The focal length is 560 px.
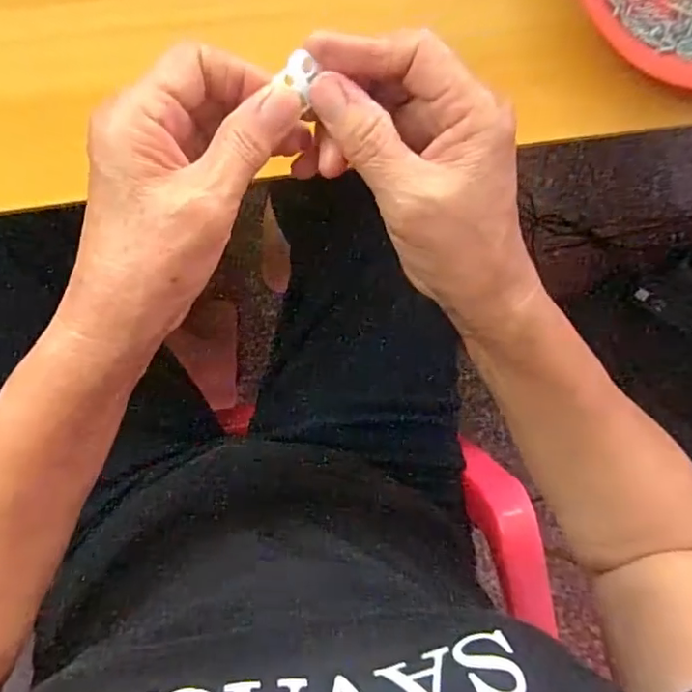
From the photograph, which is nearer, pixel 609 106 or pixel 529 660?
pixel 529 660

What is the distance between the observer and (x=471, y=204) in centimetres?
22.5

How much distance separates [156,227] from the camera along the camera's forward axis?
20.4 centimetres

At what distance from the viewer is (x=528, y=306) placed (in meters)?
0.255

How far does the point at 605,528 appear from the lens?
32.8 cm

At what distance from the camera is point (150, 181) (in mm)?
202

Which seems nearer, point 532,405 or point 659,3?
point 532,405

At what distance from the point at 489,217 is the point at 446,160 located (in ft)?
0.096

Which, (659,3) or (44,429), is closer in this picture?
(44,429)

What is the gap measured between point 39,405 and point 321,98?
0.170m

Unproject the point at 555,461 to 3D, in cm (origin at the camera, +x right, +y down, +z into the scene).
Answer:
(11.4, 6.3, 32.1)

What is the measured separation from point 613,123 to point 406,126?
203mm

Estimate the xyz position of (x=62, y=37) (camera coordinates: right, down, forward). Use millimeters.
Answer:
(-167, -182, 310)

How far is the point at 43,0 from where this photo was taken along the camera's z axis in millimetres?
303

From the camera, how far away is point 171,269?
20.7cm

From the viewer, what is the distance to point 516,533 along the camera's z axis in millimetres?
444

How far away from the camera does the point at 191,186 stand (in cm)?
20.7

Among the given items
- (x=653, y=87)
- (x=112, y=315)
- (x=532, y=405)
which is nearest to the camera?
(x=112, y=315)

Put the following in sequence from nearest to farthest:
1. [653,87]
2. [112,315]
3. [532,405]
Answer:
1. [112,315]
2. [532,405]
3. [653,87]

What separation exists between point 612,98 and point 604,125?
17 millimetres

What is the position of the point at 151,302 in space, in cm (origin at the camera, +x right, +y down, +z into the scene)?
(-7.5, -1.7, 21.0)

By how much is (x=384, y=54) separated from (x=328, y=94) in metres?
0.026

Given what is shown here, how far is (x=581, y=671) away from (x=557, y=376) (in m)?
0.122
